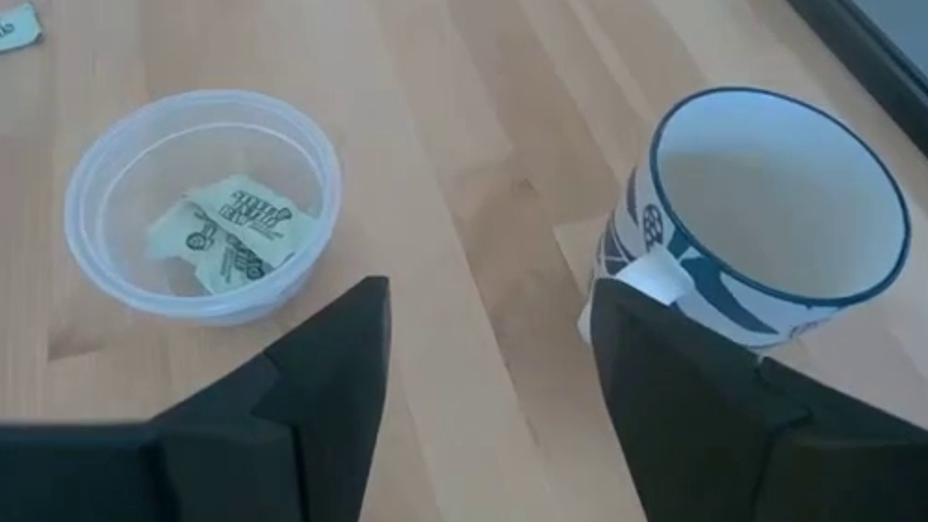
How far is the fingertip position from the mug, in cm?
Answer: about 17.6 cm
